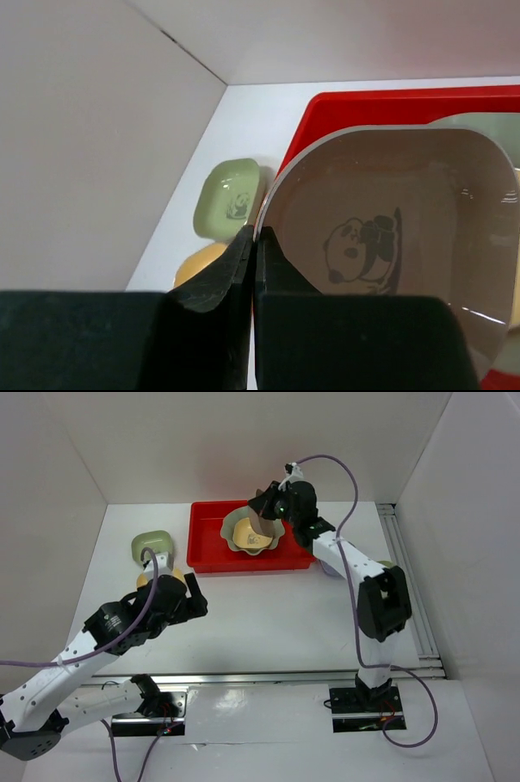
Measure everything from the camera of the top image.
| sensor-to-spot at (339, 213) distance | 6.3 in |
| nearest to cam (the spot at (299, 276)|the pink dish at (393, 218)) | the spot at (299, 276) |
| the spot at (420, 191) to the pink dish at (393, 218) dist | 0.8 in |
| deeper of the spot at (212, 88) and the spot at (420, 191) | the spot at (212, 88) |
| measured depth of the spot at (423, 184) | 6.5 in |
